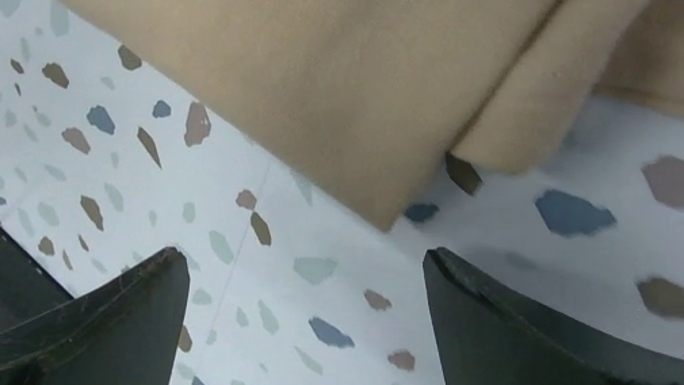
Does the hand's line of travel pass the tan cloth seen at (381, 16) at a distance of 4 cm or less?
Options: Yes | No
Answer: No
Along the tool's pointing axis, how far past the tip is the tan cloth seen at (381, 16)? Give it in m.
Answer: 0.019 m
